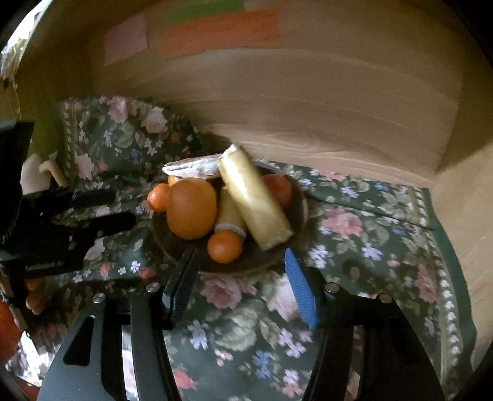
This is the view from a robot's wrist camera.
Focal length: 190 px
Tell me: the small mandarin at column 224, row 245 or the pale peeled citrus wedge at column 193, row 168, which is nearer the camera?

The small mandarin.

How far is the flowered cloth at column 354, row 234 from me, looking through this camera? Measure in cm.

20.9 cm.

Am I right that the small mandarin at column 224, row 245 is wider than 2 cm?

Yes.

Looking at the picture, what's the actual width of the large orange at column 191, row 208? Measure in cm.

5.2 cm.

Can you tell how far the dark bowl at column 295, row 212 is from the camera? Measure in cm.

22.3 cm.

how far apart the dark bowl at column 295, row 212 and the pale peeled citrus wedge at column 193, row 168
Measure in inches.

5.1 in.

